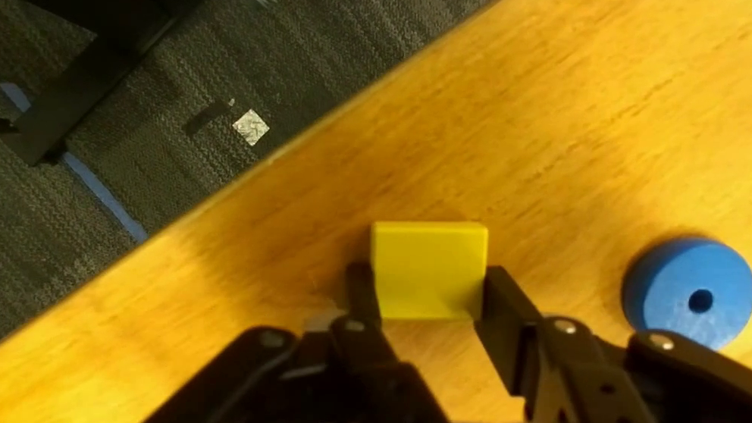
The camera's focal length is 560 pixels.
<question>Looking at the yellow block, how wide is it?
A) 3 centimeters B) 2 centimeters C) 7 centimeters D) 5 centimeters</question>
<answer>A</answer>
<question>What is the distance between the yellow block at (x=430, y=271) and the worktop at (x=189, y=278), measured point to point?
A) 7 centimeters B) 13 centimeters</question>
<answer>A</answer>
